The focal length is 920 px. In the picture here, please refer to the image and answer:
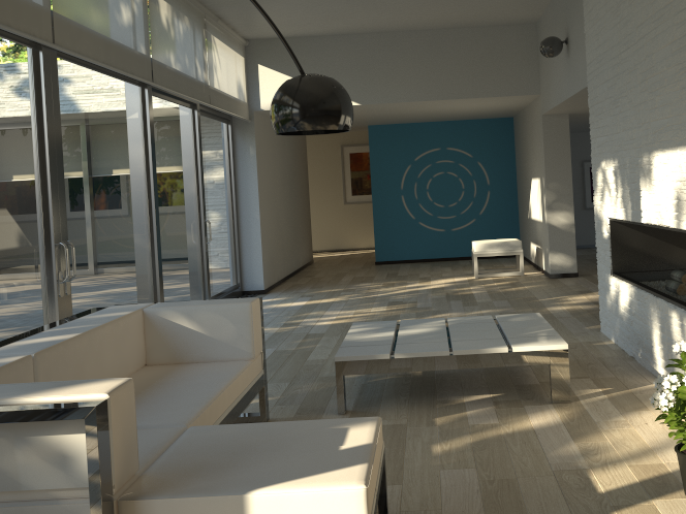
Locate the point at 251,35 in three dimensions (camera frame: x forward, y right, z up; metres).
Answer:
(10.62, -1.06, 2.58)

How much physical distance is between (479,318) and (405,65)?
558 cm

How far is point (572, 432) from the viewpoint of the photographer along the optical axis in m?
4.19

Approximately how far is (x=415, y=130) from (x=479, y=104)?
8.76 ft

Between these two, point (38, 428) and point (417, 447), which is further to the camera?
point (417, 447)

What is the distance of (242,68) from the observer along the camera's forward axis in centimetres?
1069

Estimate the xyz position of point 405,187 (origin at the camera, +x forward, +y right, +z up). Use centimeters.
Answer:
(1429, 98, 109)

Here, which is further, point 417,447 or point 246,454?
point 417,447

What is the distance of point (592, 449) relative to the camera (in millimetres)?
3914

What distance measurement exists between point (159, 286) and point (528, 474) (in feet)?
13.8

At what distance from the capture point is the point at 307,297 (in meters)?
10.5

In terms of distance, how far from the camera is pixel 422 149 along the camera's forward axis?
1422 cm

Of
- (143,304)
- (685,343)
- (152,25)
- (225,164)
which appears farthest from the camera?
(225,164)

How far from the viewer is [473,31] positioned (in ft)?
35.0

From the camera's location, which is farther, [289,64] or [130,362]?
[289,64]

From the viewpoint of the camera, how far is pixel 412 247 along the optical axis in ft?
47.1

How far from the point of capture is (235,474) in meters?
2.70

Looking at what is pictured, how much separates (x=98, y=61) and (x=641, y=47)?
338 cm

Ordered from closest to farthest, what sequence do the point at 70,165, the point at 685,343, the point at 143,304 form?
the point at 685,343 < the point at 143,304 < the point at 70,165

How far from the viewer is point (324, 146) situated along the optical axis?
59.7 ft

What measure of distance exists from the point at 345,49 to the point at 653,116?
6.43 m

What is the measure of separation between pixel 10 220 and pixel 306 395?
1.87 m

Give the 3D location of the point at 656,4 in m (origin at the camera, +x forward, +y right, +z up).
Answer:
(4.61, 1.64, 1.32)
